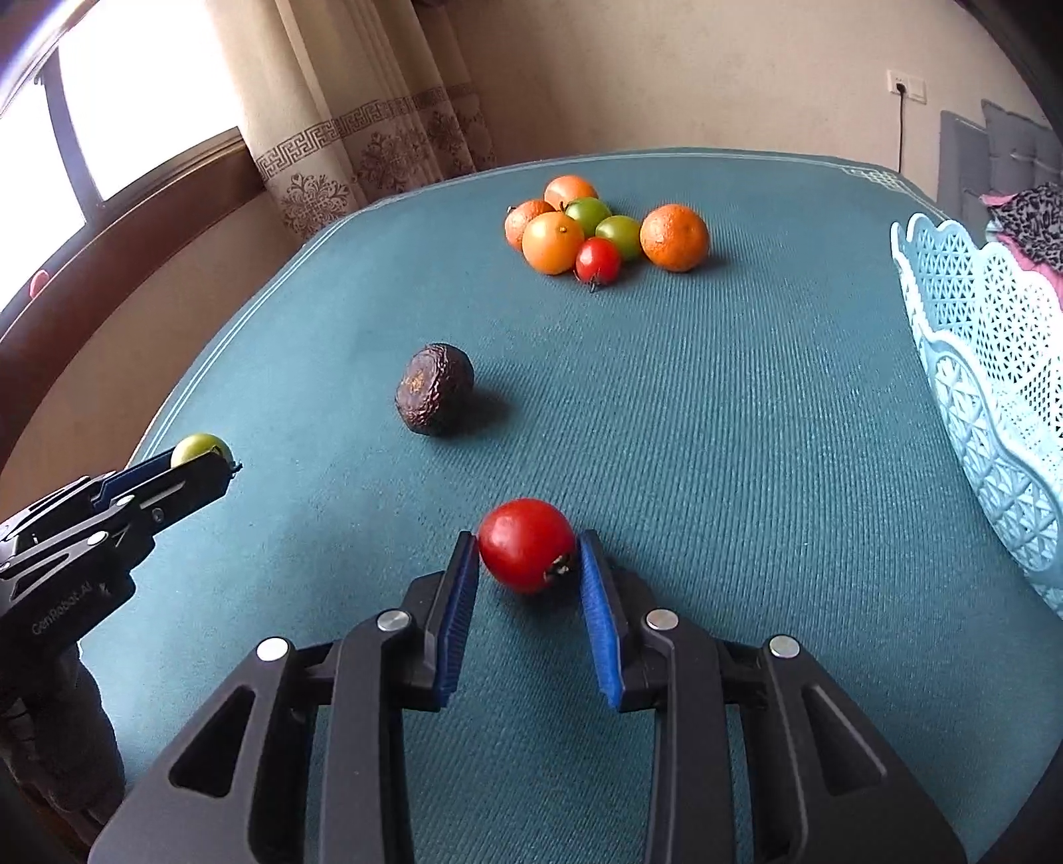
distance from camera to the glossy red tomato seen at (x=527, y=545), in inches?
4.3 inches.
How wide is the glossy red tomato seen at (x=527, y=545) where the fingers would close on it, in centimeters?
2.7 centimeters.
